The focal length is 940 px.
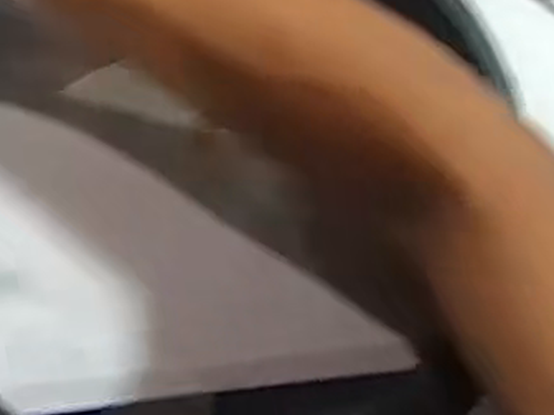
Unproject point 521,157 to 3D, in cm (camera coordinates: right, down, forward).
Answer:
(8.3, -1.7, 33.4)

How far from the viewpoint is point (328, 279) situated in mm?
419

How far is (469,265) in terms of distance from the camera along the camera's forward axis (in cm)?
31.8

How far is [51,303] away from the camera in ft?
1.28

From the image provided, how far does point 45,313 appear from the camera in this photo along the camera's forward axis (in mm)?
390

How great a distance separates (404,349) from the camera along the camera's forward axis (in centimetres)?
40.0

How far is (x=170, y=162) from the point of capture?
1.380ft

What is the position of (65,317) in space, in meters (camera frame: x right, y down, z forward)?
(-0.090, 0.047, 0.390)

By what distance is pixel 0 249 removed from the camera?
0.39m

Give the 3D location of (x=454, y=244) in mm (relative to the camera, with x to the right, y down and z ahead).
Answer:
(58, 12, 322)

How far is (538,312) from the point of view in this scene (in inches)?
12.01

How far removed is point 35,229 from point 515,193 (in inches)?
7.74

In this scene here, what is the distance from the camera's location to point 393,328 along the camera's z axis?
0.40 m
